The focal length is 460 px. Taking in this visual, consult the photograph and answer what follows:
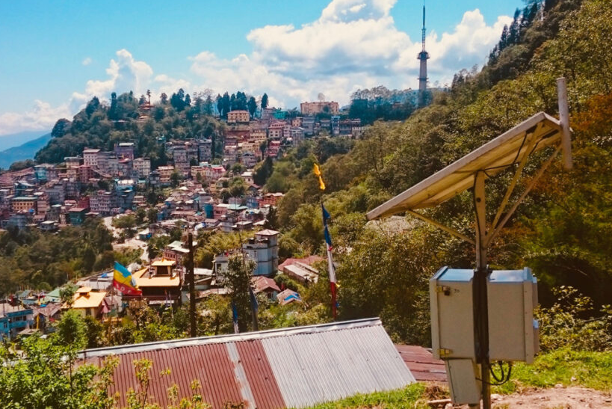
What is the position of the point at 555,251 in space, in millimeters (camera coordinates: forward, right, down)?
(9995, 5183, 988)

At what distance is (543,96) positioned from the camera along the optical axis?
1570 cm

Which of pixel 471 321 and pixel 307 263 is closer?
pixel 471 321

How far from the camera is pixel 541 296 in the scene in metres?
10.1

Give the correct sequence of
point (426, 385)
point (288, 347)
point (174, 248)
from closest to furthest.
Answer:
point (426, 385), point (288, 347), point (174, 248)

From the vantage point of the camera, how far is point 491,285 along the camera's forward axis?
2879 mm

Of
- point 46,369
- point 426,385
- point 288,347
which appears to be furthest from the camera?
point 288,347

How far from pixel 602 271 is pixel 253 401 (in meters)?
7.09

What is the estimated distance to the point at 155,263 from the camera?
3905 cm

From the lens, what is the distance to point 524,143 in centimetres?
297

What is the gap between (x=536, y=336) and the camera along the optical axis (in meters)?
2.85

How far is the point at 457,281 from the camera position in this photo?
9.62 ft

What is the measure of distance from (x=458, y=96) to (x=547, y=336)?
39.9 m

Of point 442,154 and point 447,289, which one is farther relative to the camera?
point 442,154

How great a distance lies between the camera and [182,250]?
5434 cm

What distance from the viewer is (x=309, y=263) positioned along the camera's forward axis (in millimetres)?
30324

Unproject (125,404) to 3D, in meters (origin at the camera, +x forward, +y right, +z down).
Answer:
(6.36, -2.56, 2.83)

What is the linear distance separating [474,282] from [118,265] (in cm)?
1447

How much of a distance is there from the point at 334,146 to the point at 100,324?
56467 millimetres

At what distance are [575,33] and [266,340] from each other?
46.2 feet

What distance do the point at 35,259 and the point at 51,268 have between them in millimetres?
7296

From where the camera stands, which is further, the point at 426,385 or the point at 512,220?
the point at 512,220

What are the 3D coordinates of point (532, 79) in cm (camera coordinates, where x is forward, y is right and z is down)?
(1678, 788, -435)
